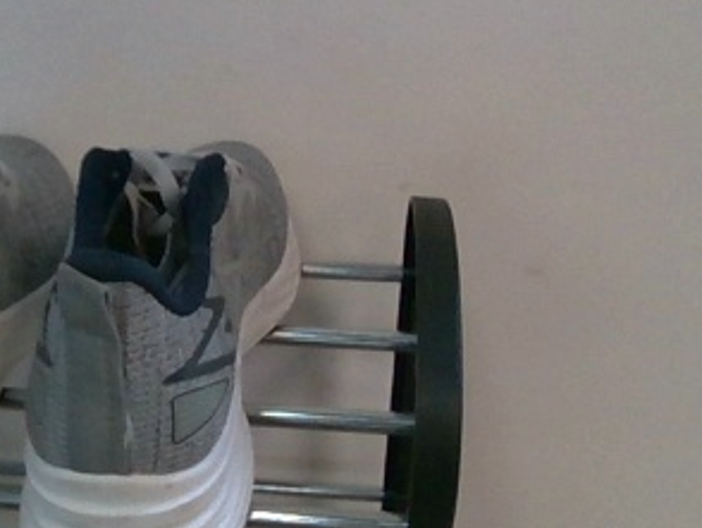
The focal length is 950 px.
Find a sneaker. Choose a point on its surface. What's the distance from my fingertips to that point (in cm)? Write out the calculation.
Where the fingertips would meet: at (334, 516), depth: about 10.0 cm
Sneaker: at (146, 457), depth: about 32.1 cm
Forward = object depth - fingertip depth = 32.1 - 10.0 = 22.1 cm
Right of the fingertips: about -4.6 cm
Down from the fingertips: about 3.0 cm
Total distance = sqrt(forward^2 + right^2 + down^2) = sqrt(22.1^2 + (-4.6)^2 + 3.0^2) = 22.8 cm
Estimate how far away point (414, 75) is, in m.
0.52
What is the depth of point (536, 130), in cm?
52.7
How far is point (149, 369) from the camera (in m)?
0.31
